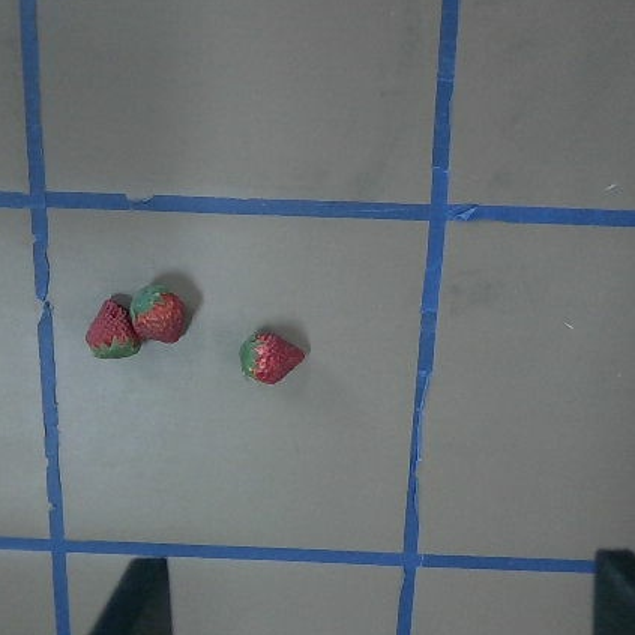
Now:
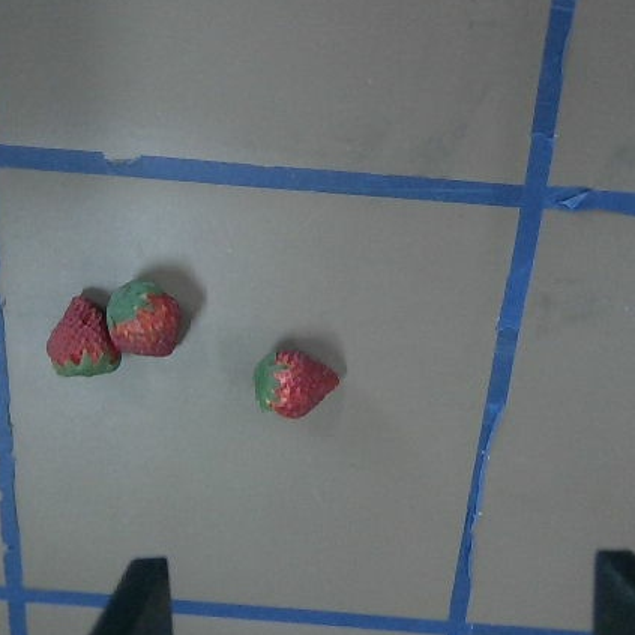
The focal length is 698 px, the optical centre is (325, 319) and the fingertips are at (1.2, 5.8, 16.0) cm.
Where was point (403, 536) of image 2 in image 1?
[361, 481]
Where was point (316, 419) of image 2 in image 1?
[288, 386]
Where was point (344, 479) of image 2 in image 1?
[313, 435]
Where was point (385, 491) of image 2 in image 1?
[345, 444]
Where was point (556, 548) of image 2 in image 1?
[483, 487]
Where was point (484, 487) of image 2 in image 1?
[422, 438]
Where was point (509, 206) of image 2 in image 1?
[421, 220]
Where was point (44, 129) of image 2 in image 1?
[83, 179]
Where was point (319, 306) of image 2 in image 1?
[286, 300]
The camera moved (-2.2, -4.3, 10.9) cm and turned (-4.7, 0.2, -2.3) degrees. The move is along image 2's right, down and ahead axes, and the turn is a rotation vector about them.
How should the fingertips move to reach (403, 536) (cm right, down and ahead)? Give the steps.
Match in image 1: (361, 481)
Lens distortion: small
Corrected for the turn = (361, 481) rotated by (4.7, -0.2, 2.3) degrees = (353, 423)
Parallax in y = 423 − 536 = -113 px
Pixels from centre = 423 − 319 = 104 px
Depth = (focal length × move down − pixels from centre × move ahead) ÷ parallax = (698 × (-4.3) − 104 × 10.9) ÷ (-113) = (-3001.4 − 1133.6) ÷ (-113) = -4135 ÷ (-113) = 36.6 cm
Right of the camera = (x − centre x) × depth ÷ focal length = (403 − 325) × 36.6 ÷ 698 = 4.1 cm
Down from the camera = (y − centre y) × depth ÷ focal length = (536 − 319) × 36.6 ÷ 698 = 11.4 cm
From the fingertips = (right, down, depth) − fingertips = (4.1, 11.4, 36.6) − (1.2, 5.8, 16.0) = (2.9, 5.6, 20.6) cm
Would the fingertips close on that exact spot? no
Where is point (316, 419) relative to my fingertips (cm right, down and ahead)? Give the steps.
Match in image 1: (288, 386)
Lens distortion: small
Corrected for the turn = (288, 386) rotated by (4.7, -0.2, 2.3) degrees = (284, 327)
Parallax in y = 327 − 419 = -92 px
Pixels from centre = 327 − 319 = 8 px
Depth = (focal length × move down − pixels from centre × move ahead) ÷ parallax = (698 × (-4.3) − 8 × 10.9) ÷ (-92) = (-3001.4 − 87.2) ÷ (-92) = -3088.6 ÷ (-92) = 33.6 cm
Right of the camera = (x − centre x) × depth ÷ focal length = (316 − 325) × 33.6 ÷ 698 = -0.4 cm
Down from the camera = (y − centre y) × depth ÷ focal length = (419 − 319) × 33.6 ÷ 698 = 4.8 cm
From the fingertips = (right, down, depth) − fingertips = (-0.4, 4.8, 33.6) − (1.2, 5.8, 16.0) = (-1.6, -1.0, 17.6) cm
Would the fingertips close on that exact spot? no
